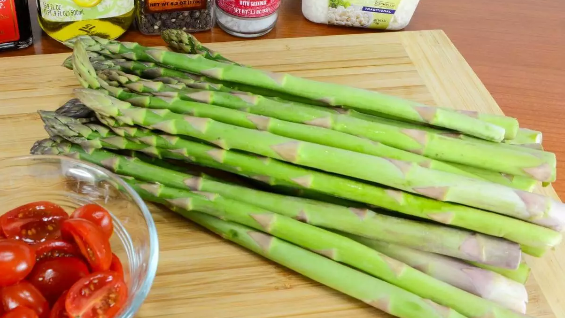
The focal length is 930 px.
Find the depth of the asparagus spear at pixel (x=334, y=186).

about 402 mm

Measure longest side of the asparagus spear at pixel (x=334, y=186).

about 225 mm

